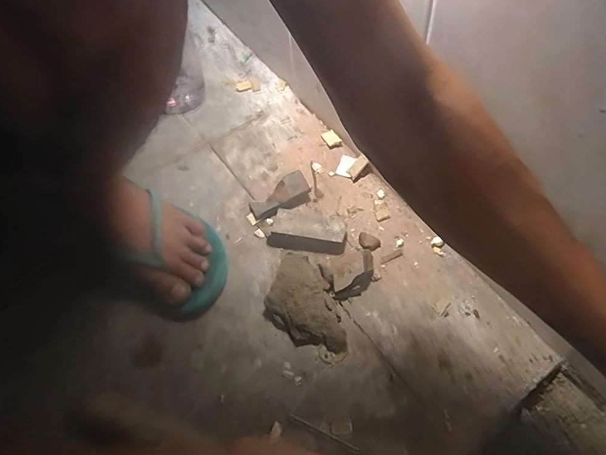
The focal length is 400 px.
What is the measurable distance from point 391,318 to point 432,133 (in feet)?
0.78

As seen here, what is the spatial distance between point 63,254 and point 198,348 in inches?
9.76

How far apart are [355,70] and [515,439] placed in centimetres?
35.8

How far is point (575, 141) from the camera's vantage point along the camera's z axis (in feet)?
0.88

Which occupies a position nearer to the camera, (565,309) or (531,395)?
(565,309)

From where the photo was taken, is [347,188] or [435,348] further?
[347,188]

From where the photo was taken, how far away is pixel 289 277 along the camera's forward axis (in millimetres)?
435

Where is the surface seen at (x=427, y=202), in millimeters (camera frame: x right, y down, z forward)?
(88, -18, 277)

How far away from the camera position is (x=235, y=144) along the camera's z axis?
0.59 m

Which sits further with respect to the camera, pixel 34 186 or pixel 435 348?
pixel 34 186

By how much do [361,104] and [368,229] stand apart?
249mm

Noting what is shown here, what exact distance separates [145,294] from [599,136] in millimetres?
449

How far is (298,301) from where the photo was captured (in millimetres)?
421

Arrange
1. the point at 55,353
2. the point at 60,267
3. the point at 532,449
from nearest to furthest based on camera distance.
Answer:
the point at 532,449 → the point at 55,353 → the point at 60,267

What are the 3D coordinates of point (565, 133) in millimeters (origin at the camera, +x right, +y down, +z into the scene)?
(183, -66, 271)

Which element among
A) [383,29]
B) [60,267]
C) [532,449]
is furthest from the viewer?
[60,267]

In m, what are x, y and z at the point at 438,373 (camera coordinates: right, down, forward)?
(0.135, 0.145, 0.391)

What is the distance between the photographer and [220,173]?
1.859 ft

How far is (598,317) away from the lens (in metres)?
0.25

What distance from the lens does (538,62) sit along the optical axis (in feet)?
0.86

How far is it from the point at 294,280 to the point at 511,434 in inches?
10.01

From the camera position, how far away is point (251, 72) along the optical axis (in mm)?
691

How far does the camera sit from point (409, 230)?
1.594 feet
